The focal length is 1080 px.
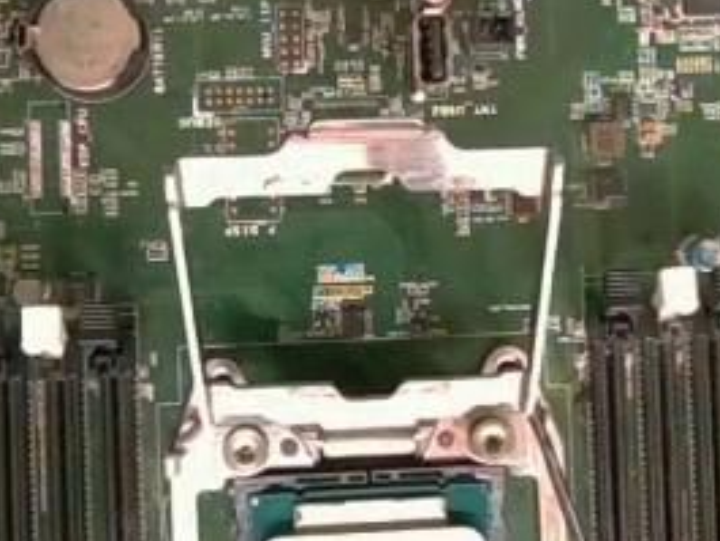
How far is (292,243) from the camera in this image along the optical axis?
210mm

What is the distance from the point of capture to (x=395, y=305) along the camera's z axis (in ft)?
0.690

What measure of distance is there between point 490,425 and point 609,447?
0.085ft

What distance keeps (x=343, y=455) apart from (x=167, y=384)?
3.7cm

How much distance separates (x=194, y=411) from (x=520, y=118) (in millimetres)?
84

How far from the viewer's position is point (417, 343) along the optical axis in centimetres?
21.0

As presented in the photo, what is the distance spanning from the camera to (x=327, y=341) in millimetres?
210

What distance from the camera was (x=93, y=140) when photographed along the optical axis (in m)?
0.209

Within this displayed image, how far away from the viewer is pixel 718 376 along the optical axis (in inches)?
8.17

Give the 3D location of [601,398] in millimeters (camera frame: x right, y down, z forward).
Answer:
(47, 25, 208)

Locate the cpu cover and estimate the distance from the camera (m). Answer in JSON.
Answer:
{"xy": [357, 167], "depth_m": 0.208}

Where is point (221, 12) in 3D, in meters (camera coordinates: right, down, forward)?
(-0.027, -0.050, 0.210)

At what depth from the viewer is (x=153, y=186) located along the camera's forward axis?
209 mm

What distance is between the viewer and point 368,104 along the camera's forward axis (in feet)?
0.689

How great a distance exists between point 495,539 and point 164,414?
0.221 ft
